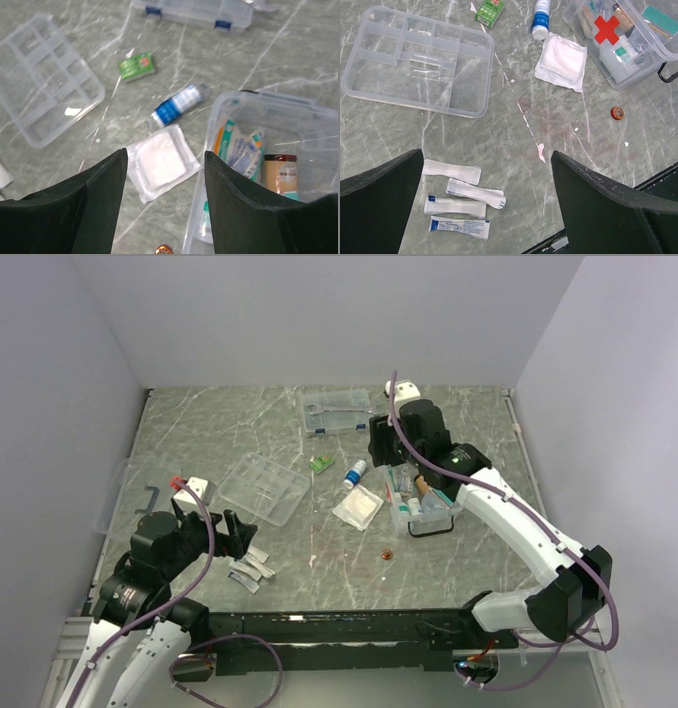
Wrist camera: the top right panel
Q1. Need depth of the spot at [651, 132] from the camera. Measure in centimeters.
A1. 46.6 cm.

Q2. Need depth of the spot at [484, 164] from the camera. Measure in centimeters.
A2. 34.7 cm.

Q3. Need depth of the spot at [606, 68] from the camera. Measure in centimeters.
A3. 46.8 cm.

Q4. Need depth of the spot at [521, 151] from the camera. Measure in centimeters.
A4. 37.1 cm.

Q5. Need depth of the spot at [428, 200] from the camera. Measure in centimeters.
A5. 30.1 cm.

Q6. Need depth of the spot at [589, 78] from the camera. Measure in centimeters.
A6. 46.1 cm.

